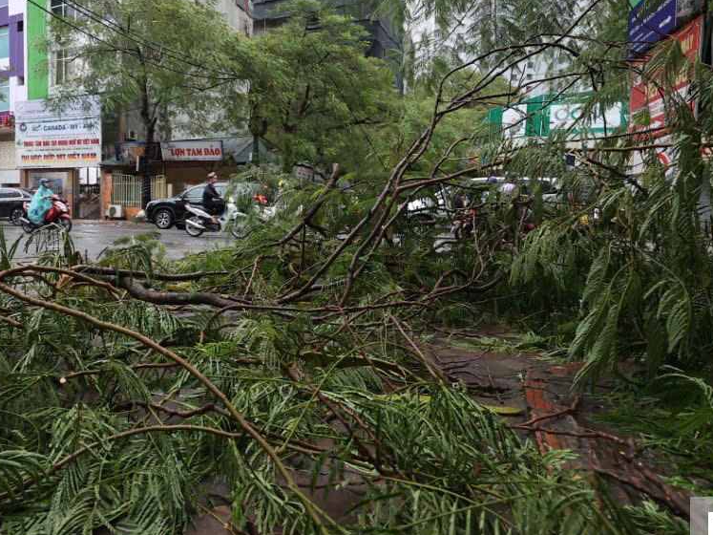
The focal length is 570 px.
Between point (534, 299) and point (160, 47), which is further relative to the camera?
point (160, 47)

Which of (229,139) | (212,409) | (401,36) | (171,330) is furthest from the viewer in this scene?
(229,139)

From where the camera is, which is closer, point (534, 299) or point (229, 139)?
point (534, 299)

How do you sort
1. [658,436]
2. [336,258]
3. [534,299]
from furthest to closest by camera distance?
[534,299] → [336,258] → [658,436]

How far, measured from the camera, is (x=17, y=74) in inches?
826

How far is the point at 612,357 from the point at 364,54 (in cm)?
1449

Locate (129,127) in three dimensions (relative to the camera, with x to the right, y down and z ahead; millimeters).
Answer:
(-9556, -5866, 21977)

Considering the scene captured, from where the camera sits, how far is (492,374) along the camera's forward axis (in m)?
2.43

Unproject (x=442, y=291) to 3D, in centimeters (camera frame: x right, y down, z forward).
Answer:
(33, 10, 267)

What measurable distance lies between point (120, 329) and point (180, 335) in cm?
93

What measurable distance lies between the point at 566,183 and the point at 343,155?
40.3 feet

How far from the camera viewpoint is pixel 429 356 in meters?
2.13

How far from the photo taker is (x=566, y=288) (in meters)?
2.55

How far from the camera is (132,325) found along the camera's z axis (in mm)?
1999

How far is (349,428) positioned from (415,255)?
6.99 feet

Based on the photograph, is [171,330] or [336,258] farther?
[336,258]

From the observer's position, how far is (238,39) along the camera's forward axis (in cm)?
1437

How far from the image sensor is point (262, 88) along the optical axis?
565 inches

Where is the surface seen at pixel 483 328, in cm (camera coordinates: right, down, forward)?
(62, 31, 334)

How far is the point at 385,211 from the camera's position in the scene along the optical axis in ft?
9.20

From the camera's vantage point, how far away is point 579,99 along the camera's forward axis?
2.83m

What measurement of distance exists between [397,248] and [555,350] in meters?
1.09

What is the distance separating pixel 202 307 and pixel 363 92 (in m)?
13.1
